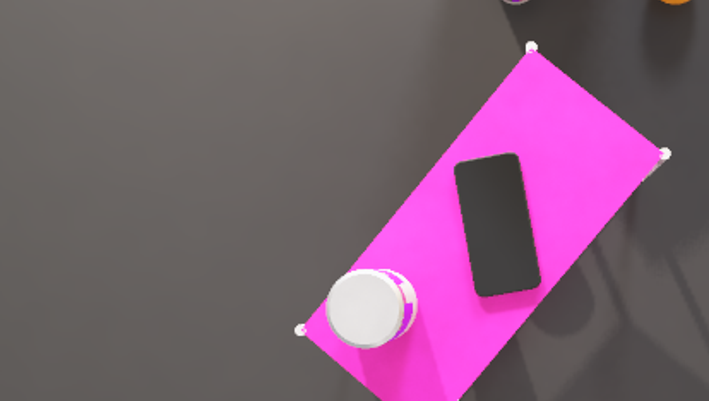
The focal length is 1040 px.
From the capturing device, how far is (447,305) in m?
1.065

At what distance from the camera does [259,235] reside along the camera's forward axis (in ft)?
4.846

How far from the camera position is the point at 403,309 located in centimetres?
96.6

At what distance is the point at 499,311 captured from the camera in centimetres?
105.5

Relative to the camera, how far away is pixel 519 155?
106.1 cm

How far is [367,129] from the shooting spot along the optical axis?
1.458m

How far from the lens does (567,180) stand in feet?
3.447

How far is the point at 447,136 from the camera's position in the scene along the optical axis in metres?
1.437
